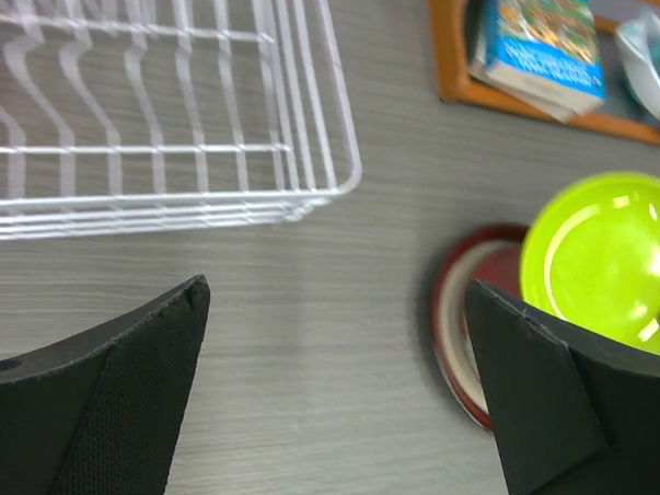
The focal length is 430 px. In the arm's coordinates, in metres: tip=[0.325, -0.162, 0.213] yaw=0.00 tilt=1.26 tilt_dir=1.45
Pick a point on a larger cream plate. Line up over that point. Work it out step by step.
Larger cream plate: pixel (449, 323)
Spot straight below the gripper: (253, 349)
Offset right in the picture ≈ 0.166 m
Offset up in the picture ≈ 0.026 m
Picture right, in the arm's axes = (cos(yaw), sin(yaw)) = (cos(0.00), sin(0.00)) = (1.000, 0.000)
Picture up, in the arm's axes = (-sin(yaw), cos(yaw)) = (0.000, 1.000)
Move = offset right × picture right + offset up × picture up = 0.166 × (1.000, 0.000) + 0.026 × (0.000, 1.000) = (0.166, 0.026) m
Goal = tip + move = (0.325, -0.162) + (0.166, 0.026) = (0.491, -0.136) m
Distance to move = √(0.166² + 0.026²) = 0.168 m
Lined up already (within 0.02 m)? 0.168 ≥ 0.02, so no
